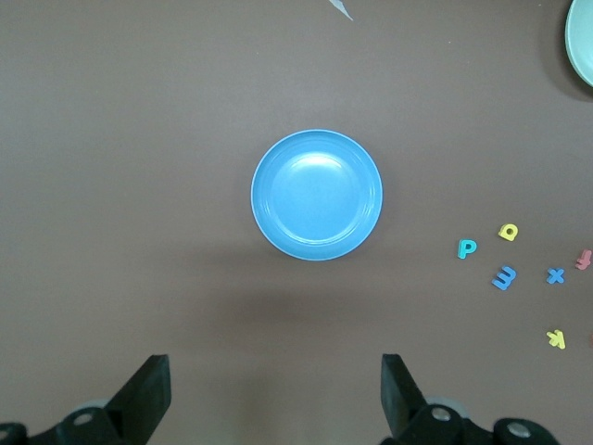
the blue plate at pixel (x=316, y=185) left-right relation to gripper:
right
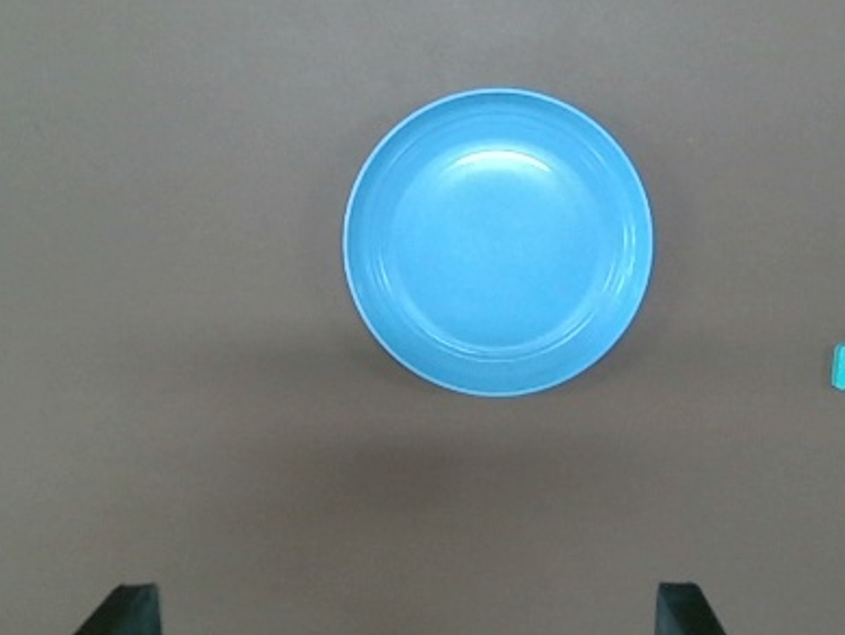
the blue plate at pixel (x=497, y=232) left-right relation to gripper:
right
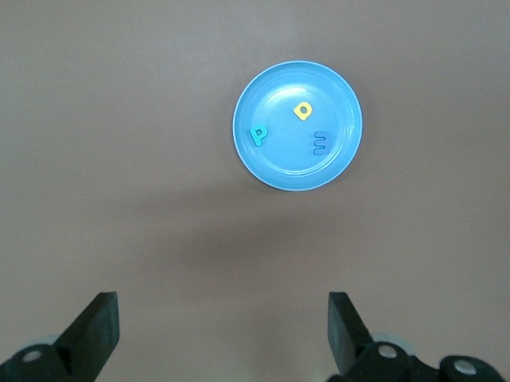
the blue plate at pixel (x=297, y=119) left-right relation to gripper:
right
